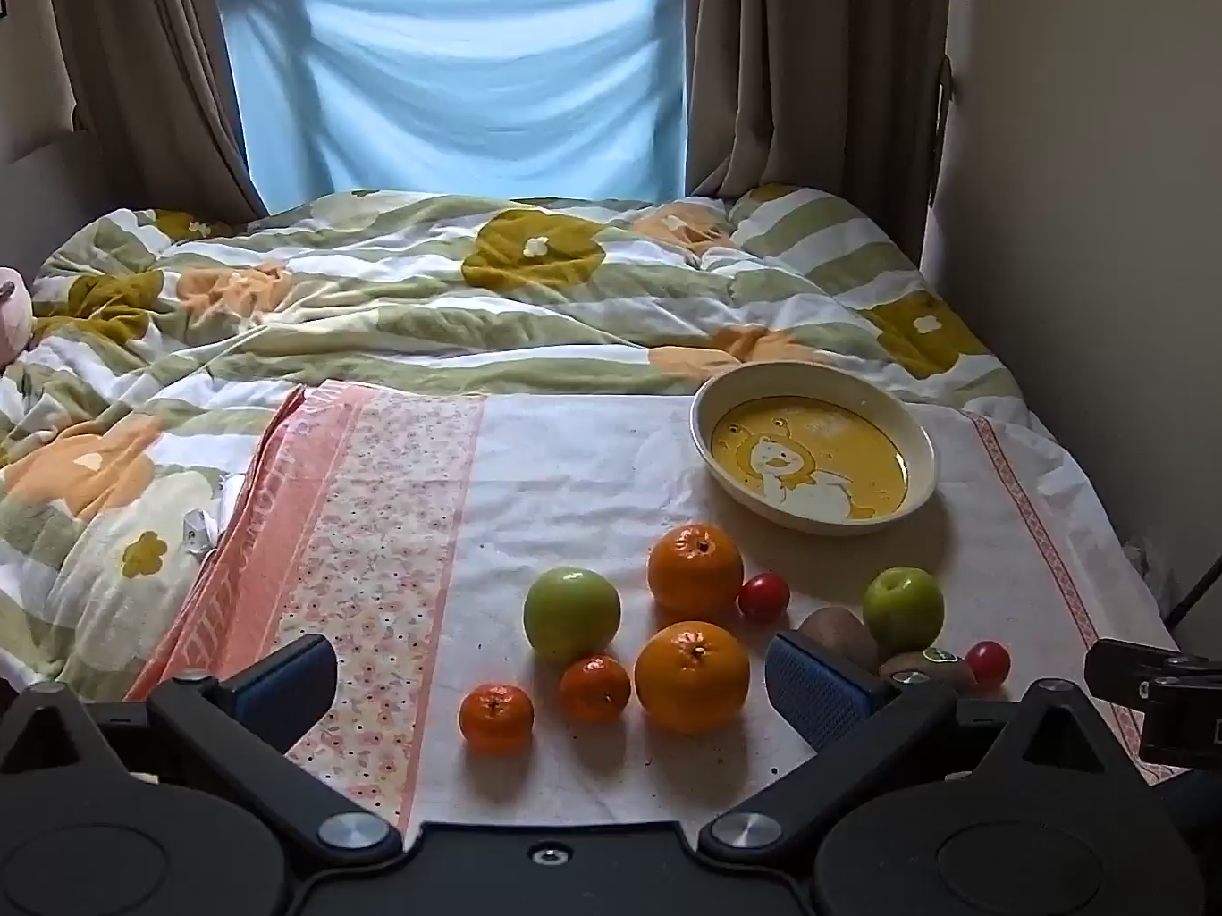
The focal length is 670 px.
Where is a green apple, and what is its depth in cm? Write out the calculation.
Location: (572, 608)
Opposite edges: (524, 609), (619, 621)
Size in pixels = √((619 - 524)² + (621 - 609)²) = 96 px
True size ≈ 5.3 cm
Depth = focal length · true size / size in pixels = 670 · 5.3 / 96 = 37.0 cm
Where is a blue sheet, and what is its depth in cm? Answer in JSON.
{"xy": [493, 83], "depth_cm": 142.4}
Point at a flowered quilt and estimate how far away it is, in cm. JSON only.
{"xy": [51, 523], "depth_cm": 68.8}
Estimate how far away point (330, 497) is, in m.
0.486
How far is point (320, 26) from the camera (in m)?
1.300
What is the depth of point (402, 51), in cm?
136.0
